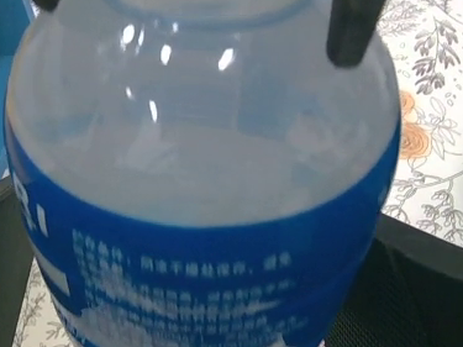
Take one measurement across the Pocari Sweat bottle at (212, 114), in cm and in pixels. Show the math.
Real size ≈ 5.0 cm
Edge pixels: (6, 114), (398, 114)
Size in the image = 398 − 6 = 392 px
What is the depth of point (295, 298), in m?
0.061
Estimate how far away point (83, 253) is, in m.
0.061
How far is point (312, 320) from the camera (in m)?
0.069
